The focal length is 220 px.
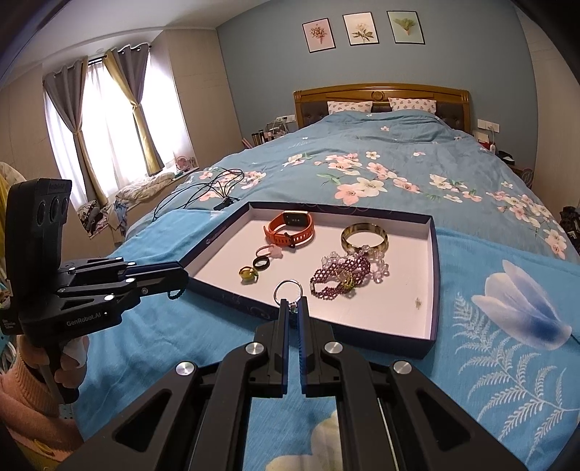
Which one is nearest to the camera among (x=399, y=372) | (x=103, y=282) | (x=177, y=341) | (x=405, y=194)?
(x=399, y=372)

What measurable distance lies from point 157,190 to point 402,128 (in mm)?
2253

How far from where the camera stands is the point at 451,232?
247mm

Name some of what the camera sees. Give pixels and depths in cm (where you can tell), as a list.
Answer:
- dark blue tray (433, 275): 19.0 cm
- blue floral cover (363, 174): 60.7 cm
- brown bangle (363, 237)
- orange watch (290, 228)
- silver ring (288, 290)

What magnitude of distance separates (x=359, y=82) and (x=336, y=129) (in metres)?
0.846

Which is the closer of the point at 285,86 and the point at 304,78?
the point at 304,78

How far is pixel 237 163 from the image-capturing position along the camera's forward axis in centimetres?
115.4

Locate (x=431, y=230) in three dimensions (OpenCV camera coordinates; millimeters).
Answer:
(175, -25, 237)

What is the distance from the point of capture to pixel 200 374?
67mm

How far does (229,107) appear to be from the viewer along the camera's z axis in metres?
2.386

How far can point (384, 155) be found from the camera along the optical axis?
0.805 metres

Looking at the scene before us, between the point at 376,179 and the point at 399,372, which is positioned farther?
the point at 376,179

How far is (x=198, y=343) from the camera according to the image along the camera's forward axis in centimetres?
20.0

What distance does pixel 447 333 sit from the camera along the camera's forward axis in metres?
0.155

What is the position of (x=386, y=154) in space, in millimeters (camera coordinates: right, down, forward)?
(398, -406, 811)

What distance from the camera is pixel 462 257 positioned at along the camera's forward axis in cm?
21.5

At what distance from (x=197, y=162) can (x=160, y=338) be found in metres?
2.527

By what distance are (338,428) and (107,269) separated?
226 mm
